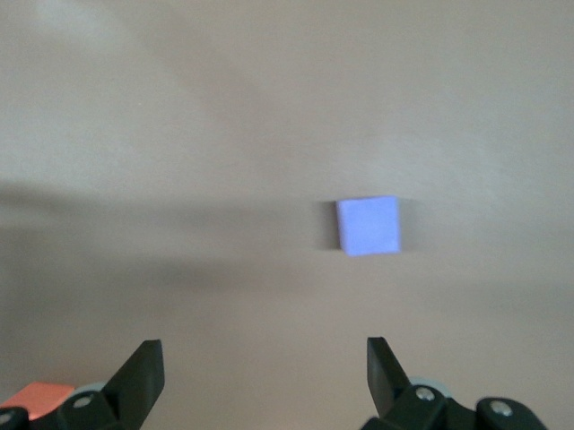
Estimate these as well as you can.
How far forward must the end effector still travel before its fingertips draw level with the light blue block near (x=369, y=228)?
215mm more.

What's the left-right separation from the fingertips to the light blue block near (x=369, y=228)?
I'd say 100mm right.

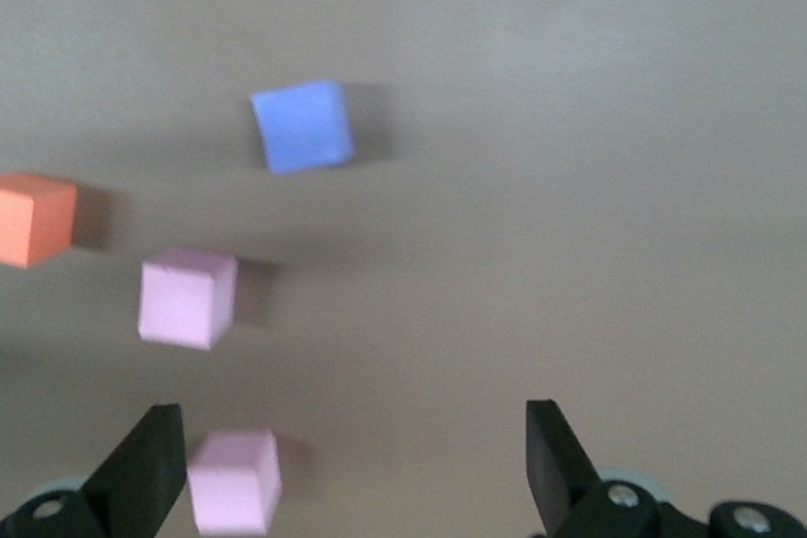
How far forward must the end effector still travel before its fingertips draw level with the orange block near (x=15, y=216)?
309mm more.

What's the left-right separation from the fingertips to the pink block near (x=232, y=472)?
I'd say 127mm left.

